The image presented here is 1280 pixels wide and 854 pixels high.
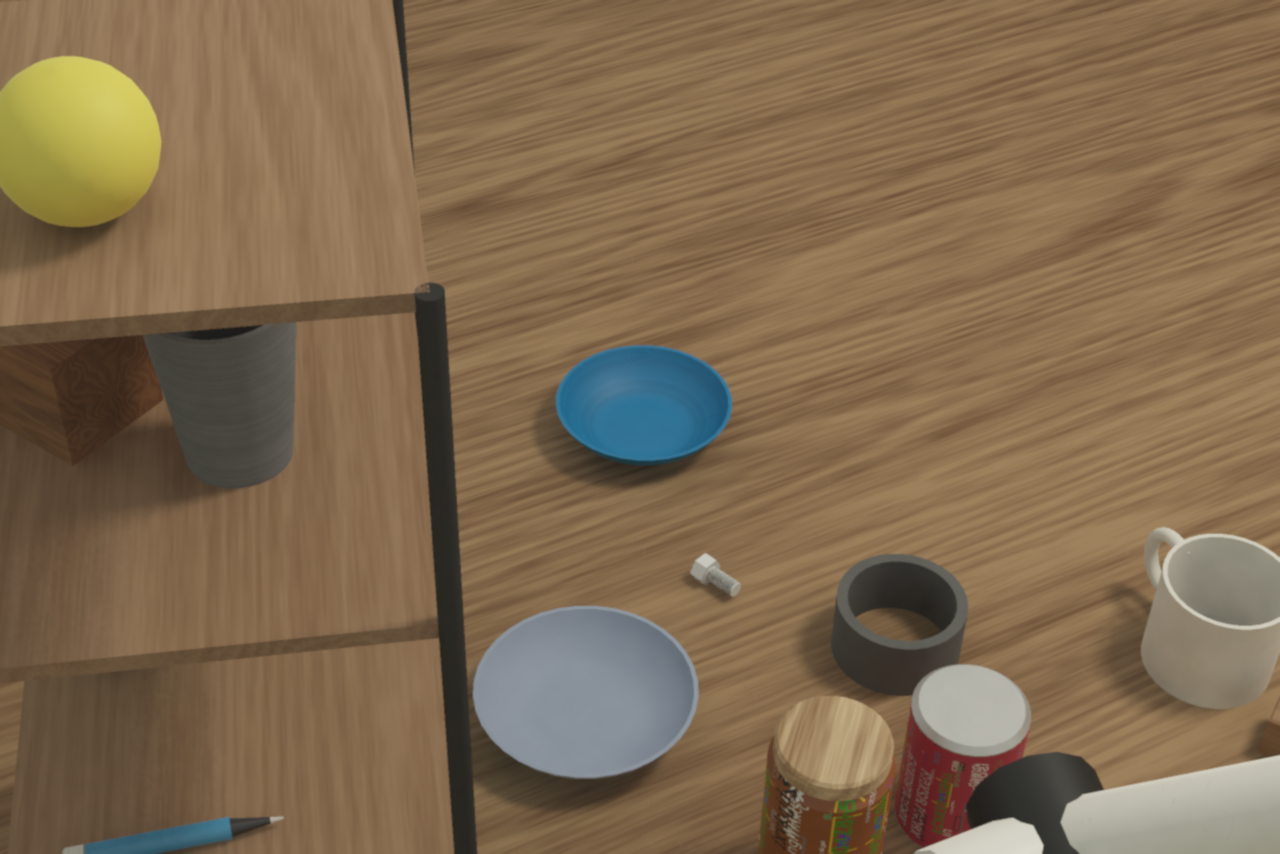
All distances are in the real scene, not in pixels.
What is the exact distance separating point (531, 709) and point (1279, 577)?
0.52m

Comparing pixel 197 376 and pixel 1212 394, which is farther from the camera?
pixel 1212 394

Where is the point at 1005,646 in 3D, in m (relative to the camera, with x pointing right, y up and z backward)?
(0.260, -0.156, -1.411)

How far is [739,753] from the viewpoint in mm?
1334

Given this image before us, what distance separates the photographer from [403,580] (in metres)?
0.91

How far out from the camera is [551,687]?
1.37 metres

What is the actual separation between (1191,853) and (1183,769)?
1.702 feet

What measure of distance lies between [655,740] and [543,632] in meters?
0.12

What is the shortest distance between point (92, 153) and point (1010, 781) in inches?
19.15

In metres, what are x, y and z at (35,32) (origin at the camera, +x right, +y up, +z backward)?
(-0.278, 0.181, -0.910)

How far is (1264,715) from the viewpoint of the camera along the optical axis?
1.37m

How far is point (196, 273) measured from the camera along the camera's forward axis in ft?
2.55

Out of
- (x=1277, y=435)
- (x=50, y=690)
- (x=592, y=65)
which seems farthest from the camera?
(x=592, y=65)

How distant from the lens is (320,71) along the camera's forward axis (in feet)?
2.92

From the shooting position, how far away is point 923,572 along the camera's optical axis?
1.41 metres

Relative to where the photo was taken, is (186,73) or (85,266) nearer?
(85,266)

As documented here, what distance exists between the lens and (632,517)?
1502 mm
